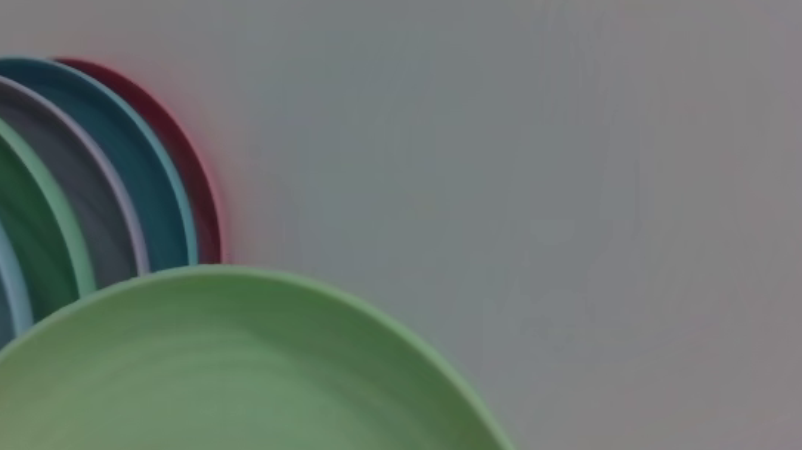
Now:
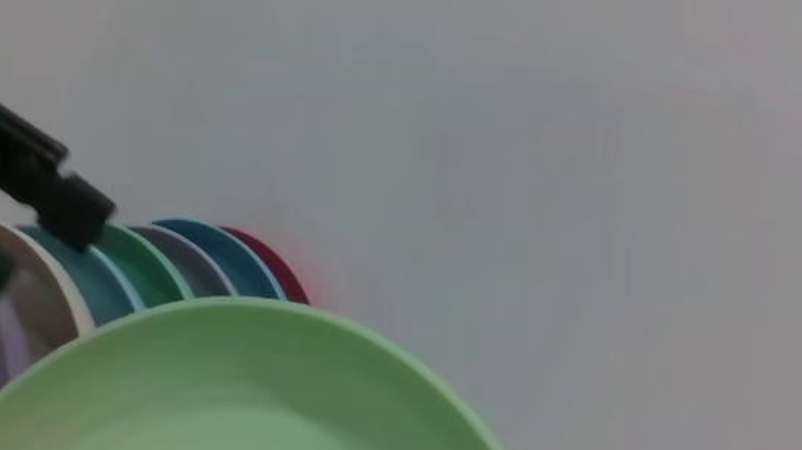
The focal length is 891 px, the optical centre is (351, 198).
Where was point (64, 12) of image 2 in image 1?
out of view
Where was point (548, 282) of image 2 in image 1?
[476, 158]
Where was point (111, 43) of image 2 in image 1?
out of view
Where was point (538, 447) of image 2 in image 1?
[453, 333]
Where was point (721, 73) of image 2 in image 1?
out of view
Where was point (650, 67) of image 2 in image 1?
out of view
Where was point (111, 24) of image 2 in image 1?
out of view
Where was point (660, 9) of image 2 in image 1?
out of view
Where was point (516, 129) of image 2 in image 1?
out of view
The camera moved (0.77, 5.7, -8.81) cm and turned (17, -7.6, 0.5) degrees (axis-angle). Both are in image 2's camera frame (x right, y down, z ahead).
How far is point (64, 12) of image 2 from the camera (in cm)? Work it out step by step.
Match in image 1: out of view, so can't triangulate
Estimated depth ≈ 69.1 cm
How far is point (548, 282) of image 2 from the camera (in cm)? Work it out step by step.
Match in image 1: (476, 158)
Lens distortion: small
Without the rotation = (476, 158) rotated by (-17, 7.6, -0.5) degrees = (607, 429)
Shift in y = 429 − 282 = 147 px
Pixels from centre = 429 − 198 = 231 px
Depth = (focal length × move down − pixels from centre × move ahead) / shift = (891 × 5.7 − 231 × (-8.81)) / 147 = (5078.7 − (-2035.11)) / 147 = 7113.81 / 147 = 48.4 cm
